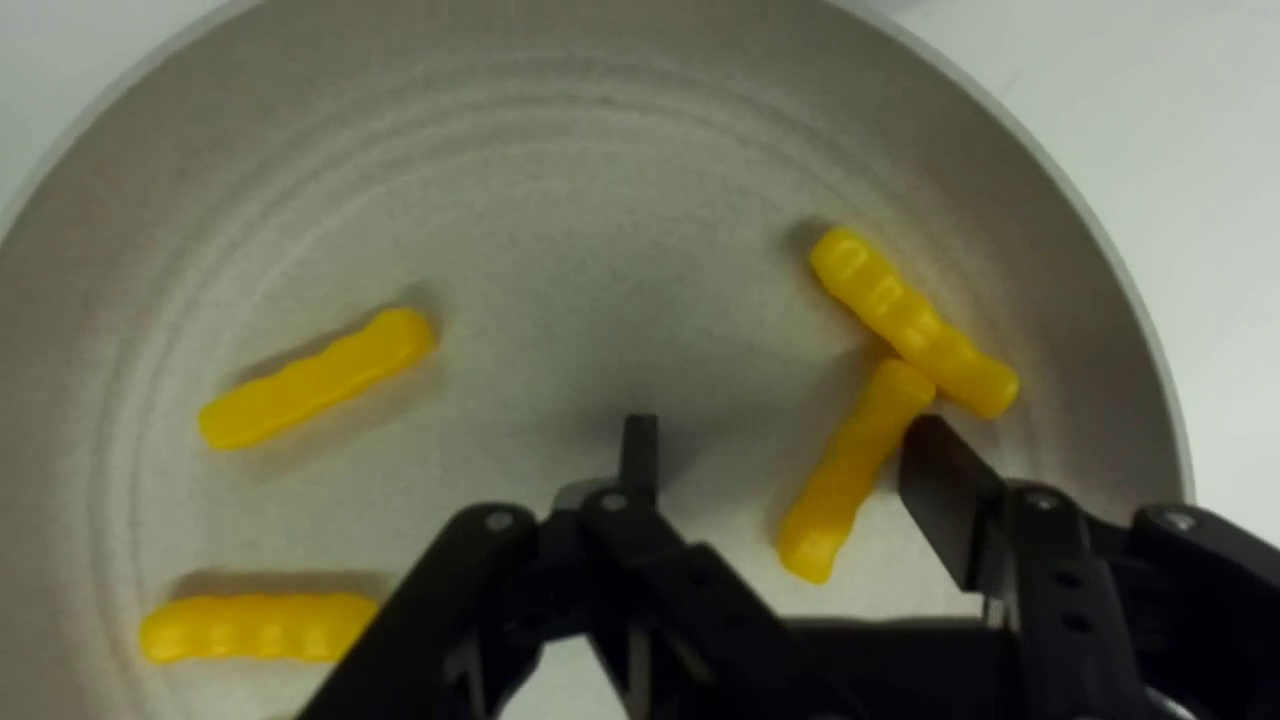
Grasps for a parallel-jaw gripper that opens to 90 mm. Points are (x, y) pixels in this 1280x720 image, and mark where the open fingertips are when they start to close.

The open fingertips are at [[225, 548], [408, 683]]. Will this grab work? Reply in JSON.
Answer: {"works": false, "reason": "slips"}

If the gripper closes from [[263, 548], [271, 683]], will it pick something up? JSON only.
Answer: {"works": true}

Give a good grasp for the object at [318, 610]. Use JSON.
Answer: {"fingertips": [[261, 547], [273, 684]]}

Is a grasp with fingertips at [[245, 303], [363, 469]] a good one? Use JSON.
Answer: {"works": true}

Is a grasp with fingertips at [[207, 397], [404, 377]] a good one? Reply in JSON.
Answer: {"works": false, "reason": "finger_hits_object"}

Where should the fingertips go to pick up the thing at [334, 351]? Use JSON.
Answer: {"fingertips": [[288, 309], [365, 444]]}

